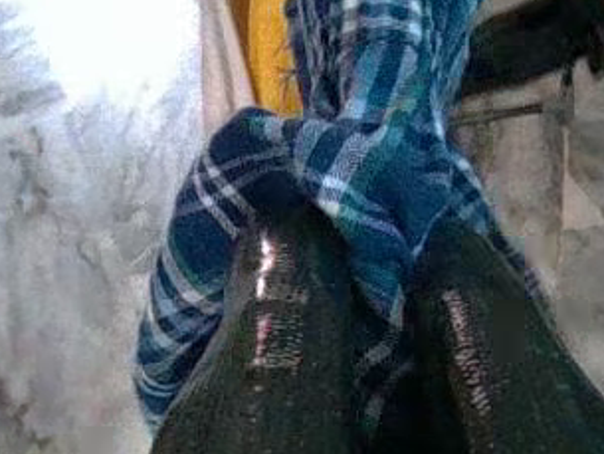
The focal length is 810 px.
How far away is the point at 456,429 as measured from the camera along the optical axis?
63 mm

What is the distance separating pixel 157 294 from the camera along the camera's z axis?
0.114m

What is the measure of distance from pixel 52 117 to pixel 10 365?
53.5cm

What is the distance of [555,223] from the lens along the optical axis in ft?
4.026

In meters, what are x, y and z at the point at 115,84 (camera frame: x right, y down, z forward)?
(-0.359, -0.275, 1.543)

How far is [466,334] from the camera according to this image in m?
0.067

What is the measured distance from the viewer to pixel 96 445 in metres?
1.059

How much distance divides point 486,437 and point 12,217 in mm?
1370

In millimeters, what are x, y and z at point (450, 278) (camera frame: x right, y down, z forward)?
(14, 5, 74)

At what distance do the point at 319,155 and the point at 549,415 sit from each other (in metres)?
0.034

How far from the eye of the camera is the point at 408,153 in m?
0.085

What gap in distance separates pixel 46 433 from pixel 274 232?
109.0cm

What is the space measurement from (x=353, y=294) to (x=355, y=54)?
0.037m

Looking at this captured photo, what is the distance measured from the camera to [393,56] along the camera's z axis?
98mm

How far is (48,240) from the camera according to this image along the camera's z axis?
1.298 m

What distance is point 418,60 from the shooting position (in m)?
0.099

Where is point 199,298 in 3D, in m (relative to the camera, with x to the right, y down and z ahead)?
(-0.013, 0.009, 0.105)
